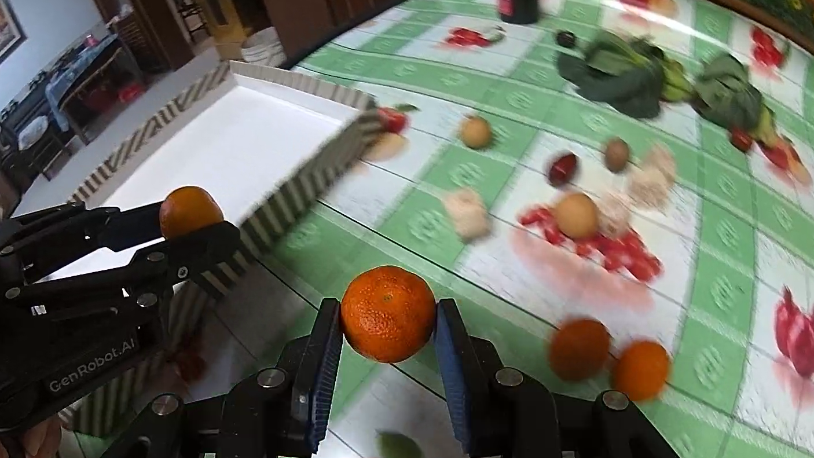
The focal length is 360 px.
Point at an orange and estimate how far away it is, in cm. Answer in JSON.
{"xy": [386, 306], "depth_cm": 11.2}
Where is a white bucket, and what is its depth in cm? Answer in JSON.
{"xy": [264, 47], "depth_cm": 168.3}
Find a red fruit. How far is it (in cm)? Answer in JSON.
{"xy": [393, 120], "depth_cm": 29.5}
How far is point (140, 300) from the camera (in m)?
0.093
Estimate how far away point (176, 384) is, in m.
0.181
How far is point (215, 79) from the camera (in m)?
0.355
